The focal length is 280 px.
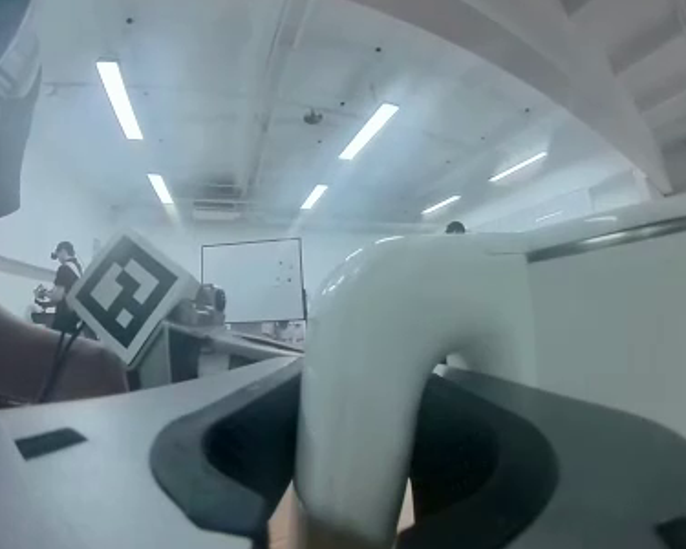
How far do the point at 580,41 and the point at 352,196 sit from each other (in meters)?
5.223

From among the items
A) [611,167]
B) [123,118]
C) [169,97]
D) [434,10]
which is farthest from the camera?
[611,167]

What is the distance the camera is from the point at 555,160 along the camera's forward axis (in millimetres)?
4070

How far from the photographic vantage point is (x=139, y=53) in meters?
1.864

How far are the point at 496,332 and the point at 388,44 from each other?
11.186 feet

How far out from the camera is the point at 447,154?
473.9 cm

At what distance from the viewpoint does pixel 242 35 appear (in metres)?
1.918

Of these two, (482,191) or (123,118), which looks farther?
(482,191)

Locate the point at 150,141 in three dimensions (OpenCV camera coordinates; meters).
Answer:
(-2.911, -1.844, 3.341)

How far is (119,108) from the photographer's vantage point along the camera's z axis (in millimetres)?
1900

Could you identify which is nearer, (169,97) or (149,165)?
(169,97)

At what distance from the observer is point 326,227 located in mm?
6334

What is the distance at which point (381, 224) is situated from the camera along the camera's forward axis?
6.711m

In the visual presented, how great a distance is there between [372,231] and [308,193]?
1987 mm

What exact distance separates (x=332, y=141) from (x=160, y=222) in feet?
13.064

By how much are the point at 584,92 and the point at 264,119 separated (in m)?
3.501

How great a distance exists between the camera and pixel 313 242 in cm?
627.0

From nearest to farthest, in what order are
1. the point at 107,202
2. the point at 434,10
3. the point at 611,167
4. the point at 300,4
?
the point at 434,10
the point at 300,4
the point at 611,167
the point at 107,202

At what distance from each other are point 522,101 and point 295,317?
179.07 inches

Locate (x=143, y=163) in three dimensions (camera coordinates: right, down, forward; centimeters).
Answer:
(-341.3, -172.3, 385.6)

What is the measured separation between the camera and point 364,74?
2.782m

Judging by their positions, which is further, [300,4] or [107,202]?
[107,202]

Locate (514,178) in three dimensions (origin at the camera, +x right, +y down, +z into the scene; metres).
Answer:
(3.710, -1.966, 4.995)
